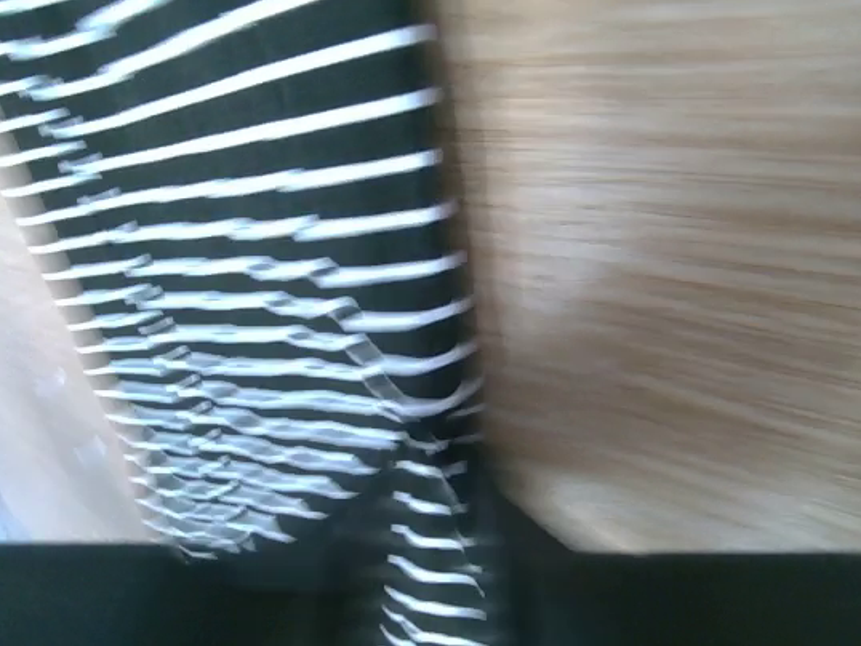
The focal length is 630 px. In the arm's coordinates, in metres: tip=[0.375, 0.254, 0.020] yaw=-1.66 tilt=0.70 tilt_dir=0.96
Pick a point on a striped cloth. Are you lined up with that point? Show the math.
Striped cloth: at (223, 154)
Where the gripper would land if lowered vertically: (432, 452)
Error right in the image: about -0.057 m
Error up in the image: about 0.062 m
Image right, in the arm's axes = (cos(yaw), sin(yaw)) = (cos(-1.66), sin(-1.66)) = (-0.089, -0.996)
Image up, in the arm's axes = (-sin(yaw), cos(yaw)) = (0.996, -0.089)
Move = error right * image right + error up * image up = -0.057 * (-0.089, -0.996) + 0.062 * (0.996, -0.089) = (0.067, 0.051) m
New position = tip + move = (0.375, 0.254) + (0.067, 0.051) = (0.442, 0.305) m
Length of the move = sqrt(0.067^2 + 0.051^2) = 0.084 m
Lined up (within 0.02 m)? 0.084 >= 0.02, so no
